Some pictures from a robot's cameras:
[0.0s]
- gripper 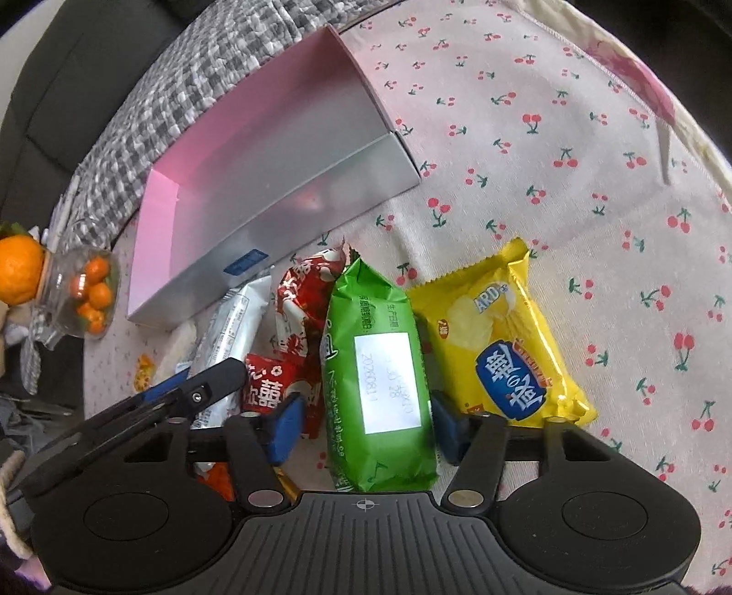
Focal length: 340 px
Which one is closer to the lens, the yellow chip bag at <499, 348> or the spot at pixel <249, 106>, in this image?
The yellow chip bag at <499, 348>.
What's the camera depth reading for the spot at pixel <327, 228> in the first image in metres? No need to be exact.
Approximately 0.21 m.
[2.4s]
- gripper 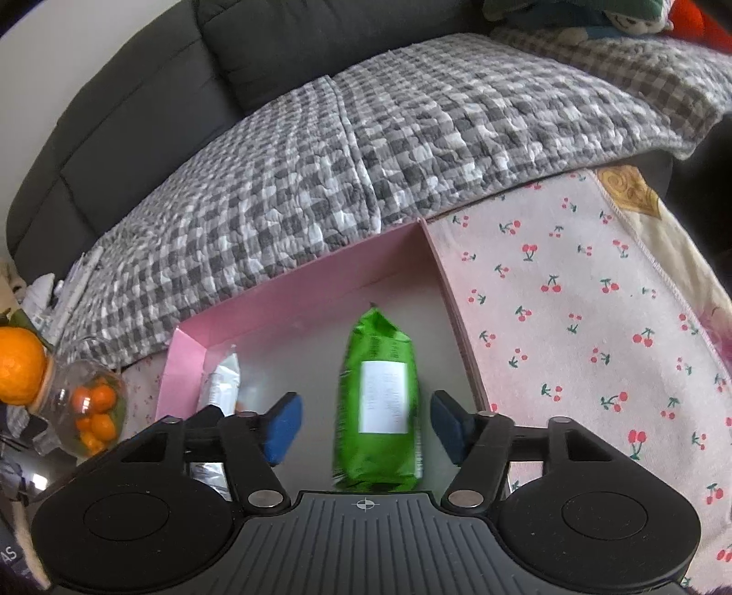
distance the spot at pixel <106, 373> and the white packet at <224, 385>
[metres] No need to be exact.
Approximately 0.24 m.
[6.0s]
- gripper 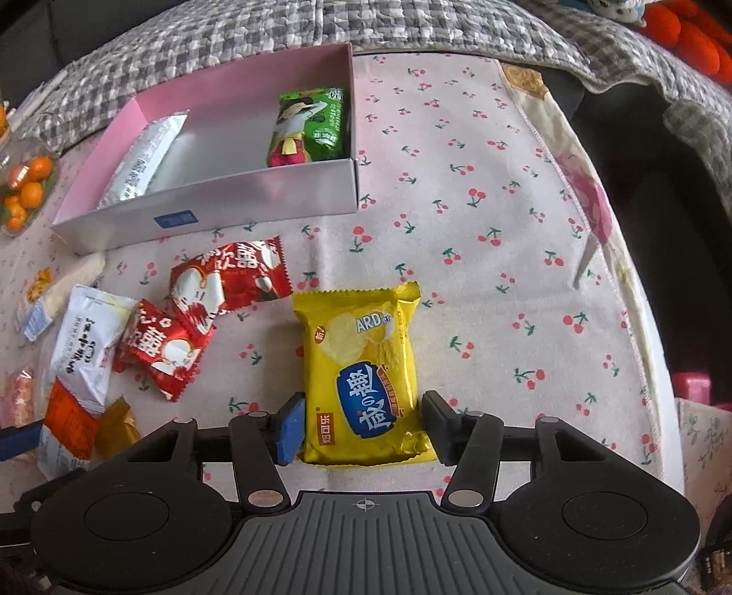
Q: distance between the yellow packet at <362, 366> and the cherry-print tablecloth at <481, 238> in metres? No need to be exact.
Approximately 0.12 m.
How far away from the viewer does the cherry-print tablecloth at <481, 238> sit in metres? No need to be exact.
Approximately 0.20 m.
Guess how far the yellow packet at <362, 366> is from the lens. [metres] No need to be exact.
Approximately 0.13 m.
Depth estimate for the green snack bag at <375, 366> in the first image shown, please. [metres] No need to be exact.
Approximately 0.13 m.
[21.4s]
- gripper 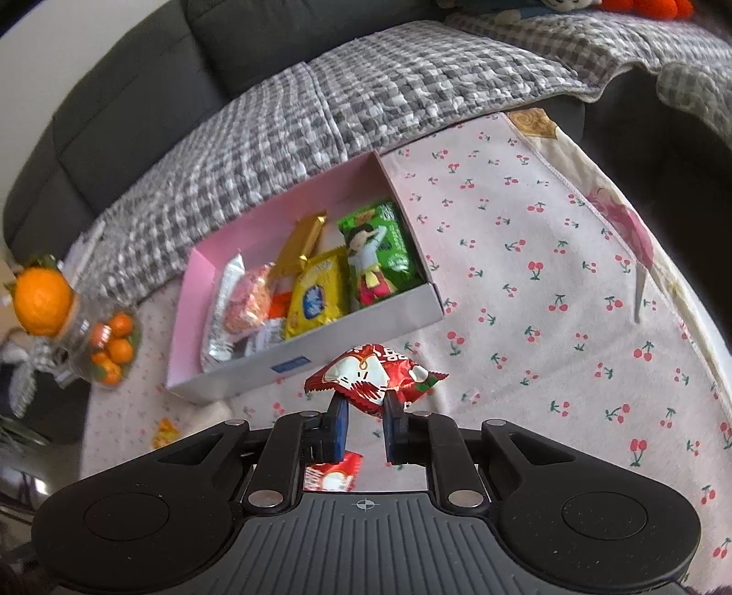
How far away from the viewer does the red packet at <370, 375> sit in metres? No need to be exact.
Approximately 0.13 m.
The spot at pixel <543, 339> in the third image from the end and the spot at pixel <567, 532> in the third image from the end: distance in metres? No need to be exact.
Approximately 0.17 m.
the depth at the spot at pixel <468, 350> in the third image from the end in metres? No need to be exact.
Approximately 0.17 m.
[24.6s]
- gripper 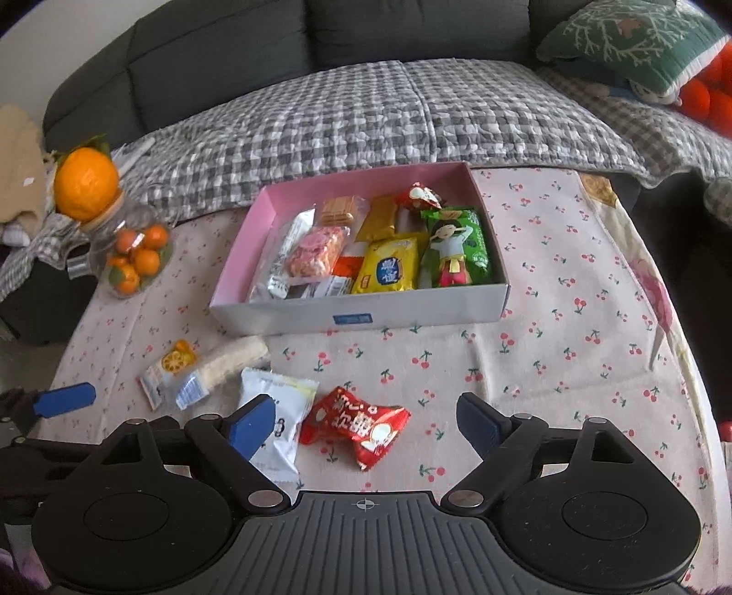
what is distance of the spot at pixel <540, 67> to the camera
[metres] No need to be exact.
Approximately 0.60 m.
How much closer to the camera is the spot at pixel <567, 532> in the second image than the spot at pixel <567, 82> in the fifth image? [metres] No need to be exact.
0.49 m.
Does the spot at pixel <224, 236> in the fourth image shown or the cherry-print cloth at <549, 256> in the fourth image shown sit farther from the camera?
The spot at pixel <224, 236> in the fourth image shown.
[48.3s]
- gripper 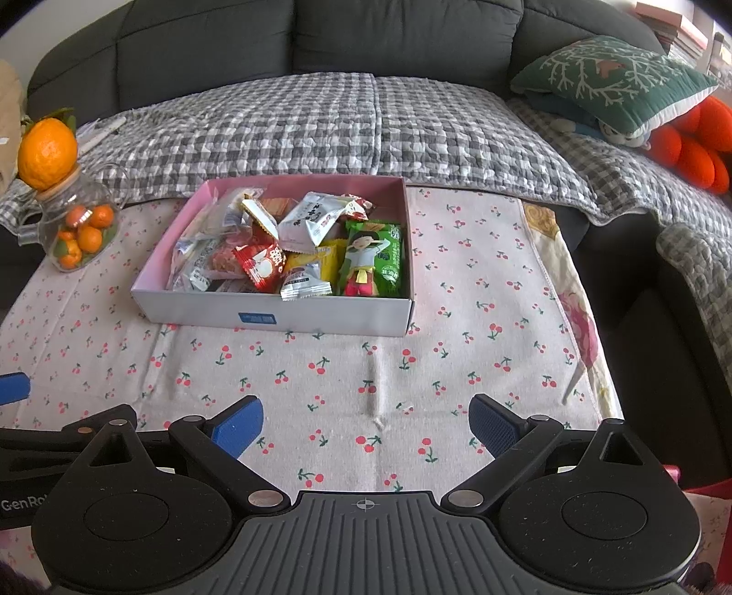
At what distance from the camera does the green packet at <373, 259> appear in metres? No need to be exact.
Approximately 0.27 m.
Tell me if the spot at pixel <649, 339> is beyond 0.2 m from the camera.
Yes.
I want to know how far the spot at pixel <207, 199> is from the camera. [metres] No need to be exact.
Approximately 0.38 m.
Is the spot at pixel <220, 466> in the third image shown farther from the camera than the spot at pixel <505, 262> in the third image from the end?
No.
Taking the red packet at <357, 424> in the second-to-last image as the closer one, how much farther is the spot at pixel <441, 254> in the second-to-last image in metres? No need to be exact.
Approximately 0.06 m.
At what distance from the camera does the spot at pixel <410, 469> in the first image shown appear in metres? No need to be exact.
Approximately 0.12 m.
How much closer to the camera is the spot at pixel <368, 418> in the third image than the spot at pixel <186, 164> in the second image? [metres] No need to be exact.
0.49 m.
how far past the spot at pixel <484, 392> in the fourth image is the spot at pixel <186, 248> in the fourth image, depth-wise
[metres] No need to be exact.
Approximately 0.20 m.
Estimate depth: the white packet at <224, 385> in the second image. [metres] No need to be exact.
Approximately 0.25 m.
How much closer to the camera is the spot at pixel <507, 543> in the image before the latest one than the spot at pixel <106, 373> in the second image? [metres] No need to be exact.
0.30 m.
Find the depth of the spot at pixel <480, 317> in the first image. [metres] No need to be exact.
Approximately 0.14 m.
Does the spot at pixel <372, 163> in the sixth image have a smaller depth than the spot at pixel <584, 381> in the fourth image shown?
No.
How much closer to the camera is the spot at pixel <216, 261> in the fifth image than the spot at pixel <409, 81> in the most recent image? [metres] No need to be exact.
0.26 m.
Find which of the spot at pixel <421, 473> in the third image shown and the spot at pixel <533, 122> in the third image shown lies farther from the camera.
The spot at pixel <533, 122> in the third image shown.
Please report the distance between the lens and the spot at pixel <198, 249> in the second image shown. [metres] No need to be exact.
Approximately 0.32 m.
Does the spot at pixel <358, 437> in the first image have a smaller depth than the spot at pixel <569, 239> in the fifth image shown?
Yes.
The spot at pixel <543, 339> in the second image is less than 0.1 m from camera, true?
No.
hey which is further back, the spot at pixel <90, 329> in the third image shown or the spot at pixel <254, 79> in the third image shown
The spot at pixel <254, 79> in the third image shown.
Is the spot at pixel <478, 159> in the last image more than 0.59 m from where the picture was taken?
No.
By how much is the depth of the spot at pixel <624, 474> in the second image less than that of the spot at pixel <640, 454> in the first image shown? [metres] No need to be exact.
0.05 m.
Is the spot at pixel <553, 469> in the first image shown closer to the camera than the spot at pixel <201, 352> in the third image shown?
Yes.
